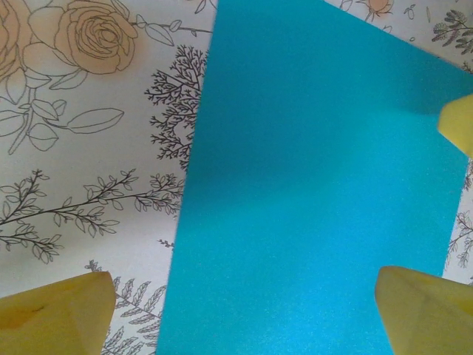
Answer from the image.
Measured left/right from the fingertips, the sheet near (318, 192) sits 4.0 cm right.
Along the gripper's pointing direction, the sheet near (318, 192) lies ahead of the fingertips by 6.5 cm.
